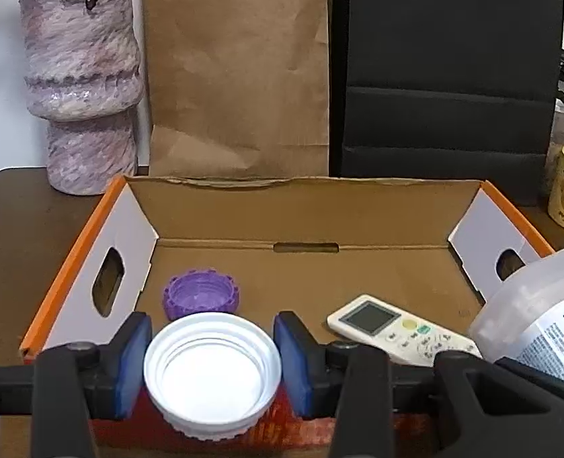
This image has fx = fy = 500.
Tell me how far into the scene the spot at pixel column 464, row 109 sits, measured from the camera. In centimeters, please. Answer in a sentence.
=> It's about 51.2 cm away.
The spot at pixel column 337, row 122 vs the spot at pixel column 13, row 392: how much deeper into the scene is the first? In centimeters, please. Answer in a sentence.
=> I'd say 45.7 cm.
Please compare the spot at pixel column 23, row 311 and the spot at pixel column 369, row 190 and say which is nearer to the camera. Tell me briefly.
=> The spot at pixel column 23, row 311.
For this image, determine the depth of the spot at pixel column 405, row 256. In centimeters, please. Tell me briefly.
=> Close to 45.3 cm.
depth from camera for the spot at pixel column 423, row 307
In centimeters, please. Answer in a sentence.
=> That's 38.9 cm.
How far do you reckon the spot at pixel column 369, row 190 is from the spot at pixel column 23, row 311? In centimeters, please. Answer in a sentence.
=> The distance is about 30.8 cm.
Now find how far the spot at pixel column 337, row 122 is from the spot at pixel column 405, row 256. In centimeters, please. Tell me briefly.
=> About 17.9 cm.
